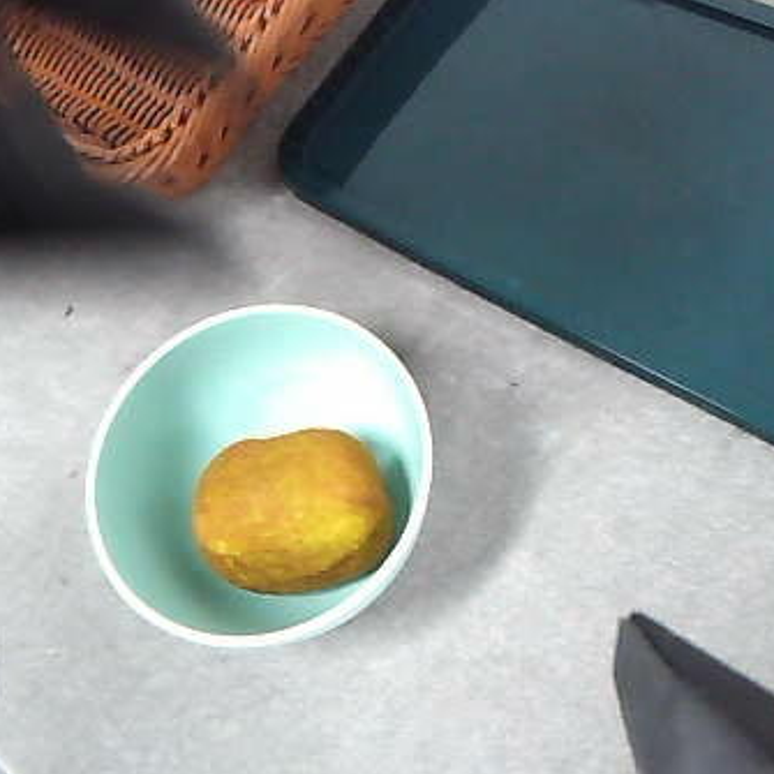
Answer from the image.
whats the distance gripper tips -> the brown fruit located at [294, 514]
8.8 in
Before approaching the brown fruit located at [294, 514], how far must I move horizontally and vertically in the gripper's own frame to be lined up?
left: 0.1 in and down: 3.5 in
